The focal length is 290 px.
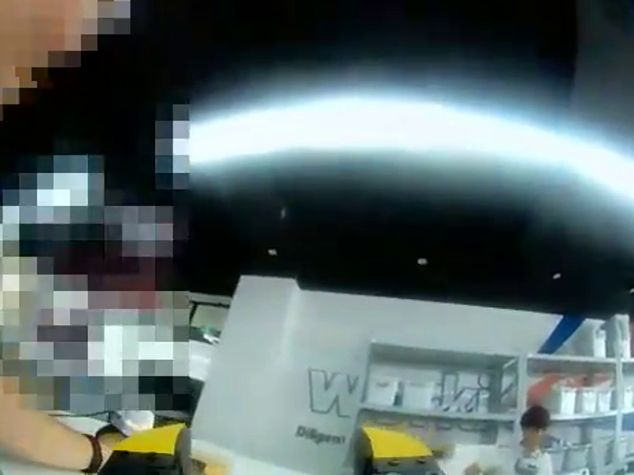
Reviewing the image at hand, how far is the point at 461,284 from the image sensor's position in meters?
3.12

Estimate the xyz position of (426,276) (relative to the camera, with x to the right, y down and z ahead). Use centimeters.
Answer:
(127.4, 40.5, 317.9)

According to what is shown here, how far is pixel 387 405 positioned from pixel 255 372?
159.3 centimetres

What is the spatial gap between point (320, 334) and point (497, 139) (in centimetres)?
272.1

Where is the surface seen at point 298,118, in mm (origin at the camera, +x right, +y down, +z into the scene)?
(-99, -812, 1849)

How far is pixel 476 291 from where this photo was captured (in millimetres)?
3147

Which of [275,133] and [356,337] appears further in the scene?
[356,337]

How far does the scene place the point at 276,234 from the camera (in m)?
3.26

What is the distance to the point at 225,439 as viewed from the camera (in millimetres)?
2467

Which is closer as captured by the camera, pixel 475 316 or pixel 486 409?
pixel 486 409

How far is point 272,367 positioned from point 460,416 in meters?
2.10

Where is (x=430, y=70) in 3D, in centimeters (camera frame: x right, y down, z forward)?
(75.0, -109.6, 153.5)

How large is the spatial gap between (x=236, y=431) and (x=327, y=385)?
45.17 inches

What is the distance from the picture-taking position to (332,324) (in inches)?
130.10

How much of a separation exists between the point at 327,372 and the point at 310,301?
932 mm

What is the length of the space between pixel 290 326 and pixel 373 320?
39.74 inches

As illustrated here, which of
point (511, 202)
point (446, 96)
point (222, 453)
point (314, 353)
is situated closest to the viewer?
point (222, 453)

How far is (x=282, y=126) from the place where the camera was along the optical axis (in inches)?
74.79

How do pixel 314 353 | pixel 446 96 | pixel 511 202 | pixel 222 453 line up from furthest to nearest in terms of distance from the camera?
1. pixel 314 353
2. pixel 511 202
3. pixel 446 96
4. pixel 222 453

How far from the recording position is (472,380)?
256.8 centimetres

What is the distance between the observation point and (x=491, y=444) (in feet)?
6.75

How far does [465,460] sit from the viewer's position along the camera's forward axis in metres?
1.61

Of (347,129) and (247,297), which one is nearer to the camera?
(347,129)
